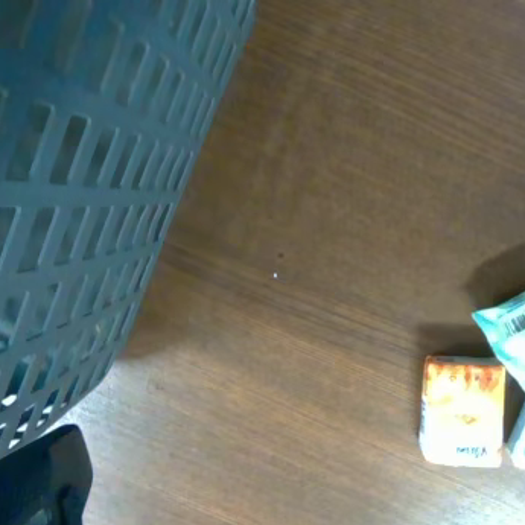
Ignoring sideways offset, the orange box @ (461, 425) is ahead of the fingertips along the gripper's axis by 19.5 centimeters.
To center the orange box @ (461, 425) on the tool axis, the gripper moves 8.8 centimeters to the right and 17.5 centimeters down.
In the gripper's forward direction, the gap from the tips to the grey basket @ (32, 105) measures 9.8 centimeters.
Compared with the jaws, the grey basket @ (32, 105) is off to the left.
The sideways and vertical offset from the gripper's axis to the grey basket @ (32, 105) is 9.9 centimeters to the left and 5.2 centimeters up.
